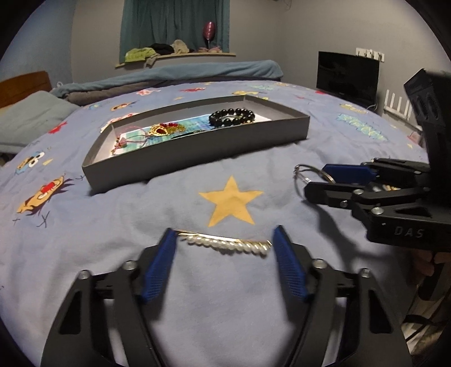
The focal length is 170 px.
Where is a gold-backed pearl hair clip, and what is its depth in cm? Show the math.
Location: (227, 245)
Endpoints: (179, 238), (270, 248)
Apparent span = √((270 − 179)² + (248 − 238)²) = 92 px
Physical span ≈ 6.2 cm
Distance from the camera = focal length × physical span / apparent span = 170 × 6.2 / 92 = 11.5 cm
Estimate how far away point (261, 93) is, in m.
0.595
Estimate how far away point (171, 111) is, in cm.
30.6
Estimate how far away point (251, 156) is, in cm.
19.0
